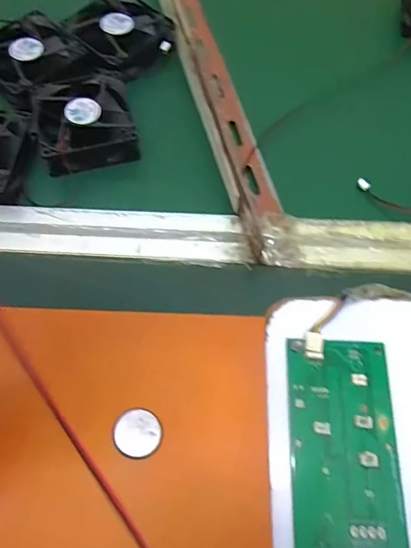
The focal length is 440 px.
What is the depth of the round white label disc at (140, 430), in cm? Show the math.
Edges: (137, 408), (137, 460)
Actual size ≈ 3.1 cm
Apparent size = 460 - 408 = 52 px
Distance from the camera = focal length × actual size / apparent size = 440 × 3.1 / 52 = 26.2 cm
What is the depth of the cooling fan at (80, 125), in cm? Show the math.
Edges: (37, 136), (132, 117)
Actual size ≈ 8.3 cm
Apparent size = √((132 - 37)² + (136 - 117)²) = 97 px
Distance from the camera = focal length × actual size / apparent size = 440 × 8.3 / 97 = 37.6 cm
